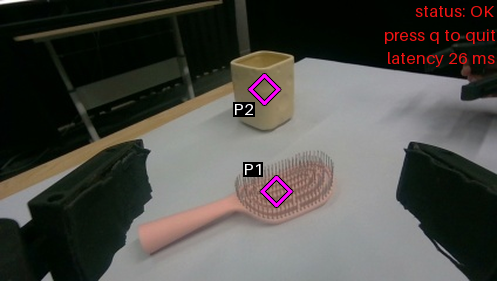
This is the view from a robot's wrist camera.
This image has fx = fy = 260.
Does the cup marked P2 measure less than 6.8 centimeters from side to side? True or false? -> false
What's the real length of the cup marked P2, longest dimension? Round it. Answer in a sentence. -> I'd guess 14 centimeters.
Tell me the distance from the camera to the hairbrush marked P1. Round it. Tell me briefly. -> Maybe 30 centimeters.
